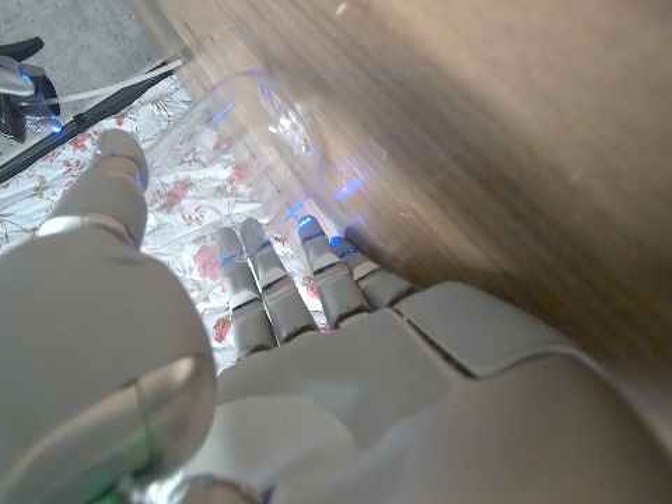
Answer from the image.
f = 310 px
- Tell me how much more distant pixel (45, 185) is than pixel (525, 69).
A: 115.6 cm
B: 33.0 cm
C: 17.6 cm
D: 61.7 cm
- D
- Tell me how much more distant pixel (353, 214) is than pixel (549, 248).
A: 5.8 cm
B: 9.2 cm
C: 14.4 cm
- B
- Tell me how much more distant pixel (200, 37) is than pixel (487, 221).
A: 24.8 cm
B: 15.2 cm
- B
- Say the depth of pixel (249, 37).
A: 3.1 cm
B: 6.8 cm
C: 14.6 cm
- C
- Tell me the distance between pixel (549, 248) and pixel (525, 69).
A: 1.6 cm
B: 3.3 cm
- B
- Estimate, in the real 3D scene, the distance from pixel (487, 221) to pixel (200, 37).
A: 25.3 cm
B: 7.8 cm
C: 14.0 cm
- A
